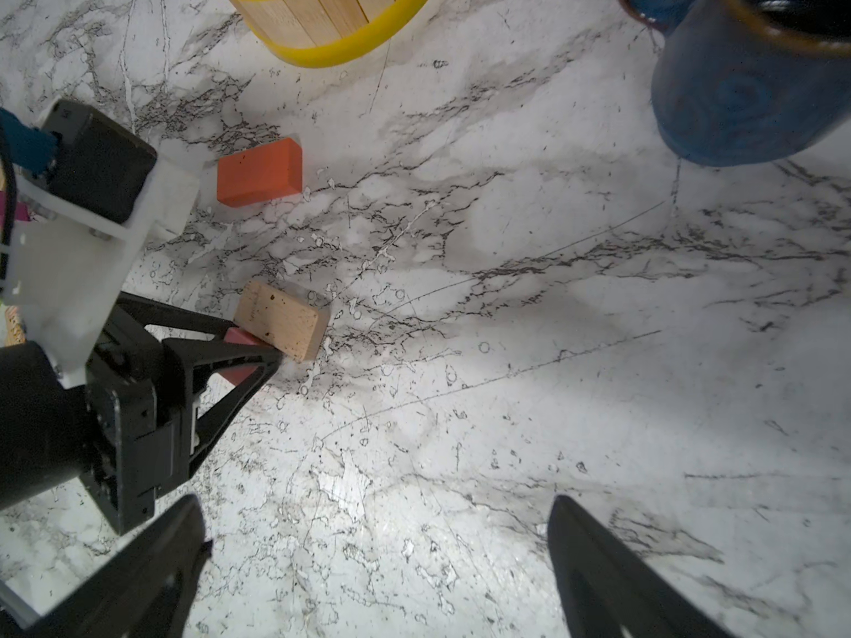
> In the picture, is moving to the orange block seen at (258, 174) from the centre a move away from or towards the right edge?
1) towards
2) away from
2
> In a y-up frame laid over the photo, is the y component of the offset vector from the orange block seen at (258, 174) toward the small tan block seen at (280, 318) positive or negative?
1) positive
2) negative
2
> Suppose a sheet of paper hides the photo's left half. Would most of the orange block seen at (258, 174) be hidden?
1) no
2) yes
2
